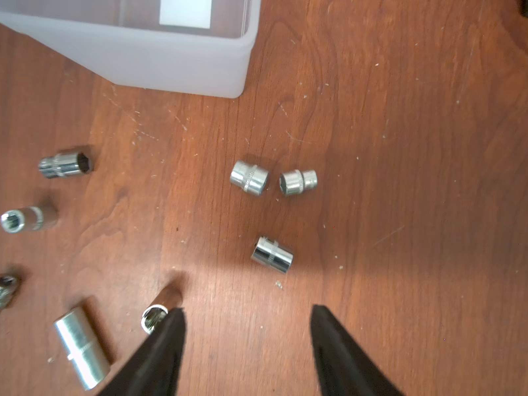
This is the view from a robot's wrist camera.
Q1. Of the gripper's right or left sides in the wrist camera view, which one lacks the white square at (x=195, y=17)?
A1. right

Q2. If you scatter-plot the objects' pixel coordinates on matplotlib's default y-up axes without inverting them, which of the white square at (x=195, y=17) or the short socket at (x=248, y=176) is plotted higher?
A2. the short socket

